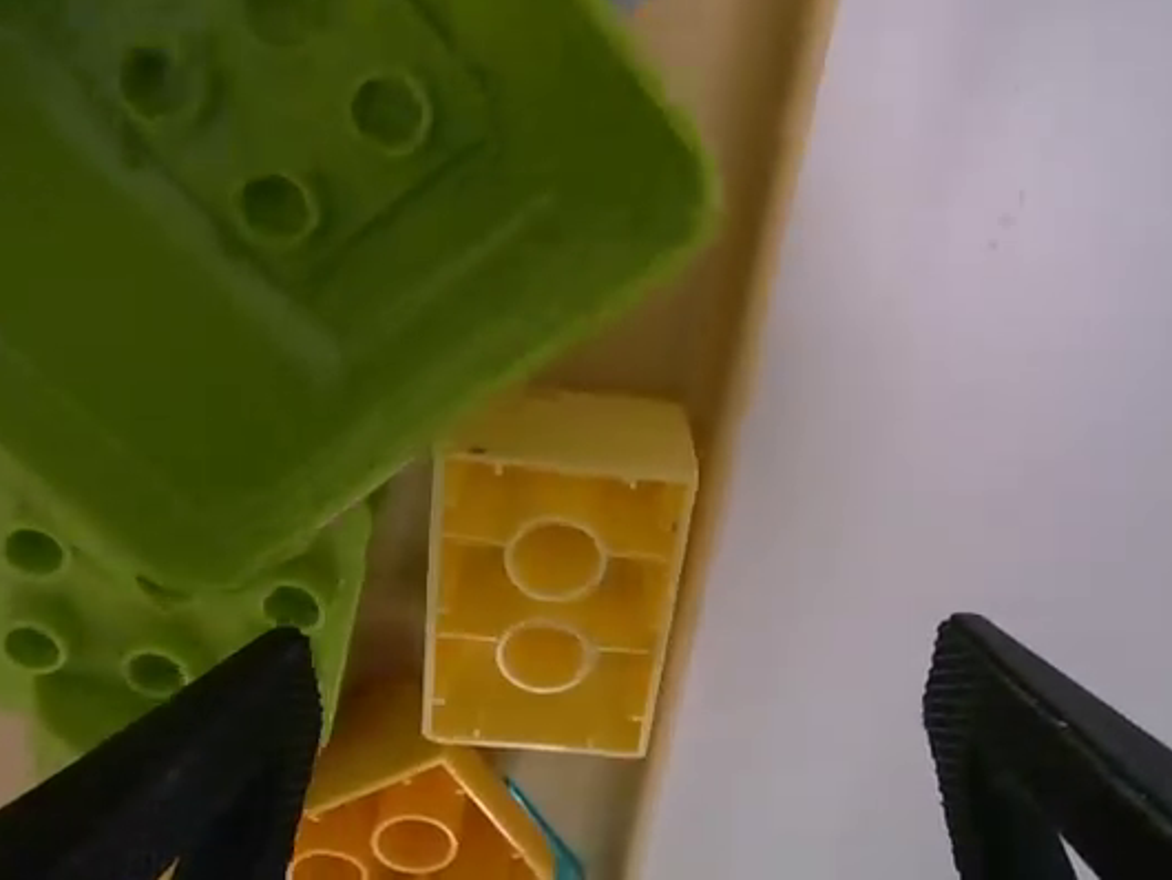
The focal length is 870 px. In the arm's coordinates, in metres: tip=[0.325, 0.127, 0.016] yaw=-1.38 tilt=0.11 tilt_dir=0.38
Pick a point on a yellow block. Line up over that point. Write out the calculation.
Yellow block: pixel (556, 578)
Going straight down, the gripper lands at: (621, 560)
Error right in the picture ≈ -0.009 m
Error up in the picture ≈ -0.003 m
Picture right, in the arm's axes = (cos(yaw), sin(yaw)) = (cos(-1.38), sin(-1.38)) = (0.190, -0.982)
Picture up, in the arm's axes = (-sin(yaw), cos(yaw)) = (0.982, 0.190)
Move = error right * picture right + error up * picture up = -0.009 * (0.190, -0.982) + (-0.003) * (0.982, 0.190) = (-0.005, 0.008) m
Goal = tip + move = (0.325, 0.127) + (-0.005, 0.008) = (0.320, 0.135) m
Distance to move = sqrt((-0.005)^2 + 0.008^2) = 0.009 m
Already lined up (within 0.02 m)? 0.009 < 0.02, so yes
